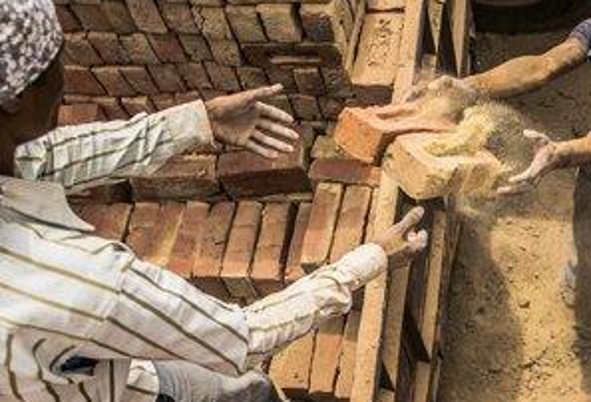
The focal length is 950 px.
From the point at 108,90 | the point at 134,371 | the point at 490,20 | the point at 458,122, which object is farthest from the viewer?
the point at 490,20

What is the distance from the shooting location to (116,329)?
8.02 ft

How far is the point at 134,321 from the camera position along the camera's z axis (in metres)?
2.45

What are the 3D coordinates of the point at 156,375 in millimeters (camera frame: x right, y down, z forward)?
(-472, 596, 3301)

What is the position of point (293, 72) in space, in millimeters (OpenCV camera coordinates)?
(-5, -581, 4355)

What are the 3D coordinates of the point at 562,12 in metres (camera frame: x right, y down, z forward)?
(1.79, -1.27, 6.28)

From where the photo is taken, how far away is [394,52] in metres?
4.38

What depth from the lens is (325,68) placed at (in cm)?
431

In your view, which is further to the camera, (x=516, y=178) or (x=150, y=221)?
(x=150, y=221)

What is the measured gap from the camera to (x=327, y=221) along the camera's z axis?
14.1 ft

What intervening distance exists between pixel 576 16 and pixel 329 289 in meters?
4.06

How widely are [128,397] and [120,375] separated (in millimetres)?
204

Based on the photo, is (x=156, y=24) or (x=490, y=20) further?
(x=490, y=20)

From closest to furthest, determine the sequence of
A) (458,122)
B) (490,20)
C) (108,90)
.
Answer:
1. (458,122)
2. (108,90)
3. (490,20)

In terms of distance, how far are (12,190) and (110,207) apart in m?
2.49

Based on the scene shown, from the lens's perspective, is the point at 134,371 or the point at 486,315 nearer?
the point at 134,371

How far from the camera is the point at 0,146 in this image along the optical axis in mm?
2356

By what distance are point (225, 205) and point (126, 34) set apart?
0.92 metres

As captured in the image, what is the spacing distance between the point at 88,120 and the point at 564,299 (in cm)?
285

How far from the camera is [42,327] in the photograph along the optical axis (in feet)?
7.75

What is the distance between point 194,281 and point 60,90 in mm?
2146

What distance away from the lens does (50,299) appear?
2.34 metres

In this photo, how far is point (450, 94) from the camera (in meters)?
3.94
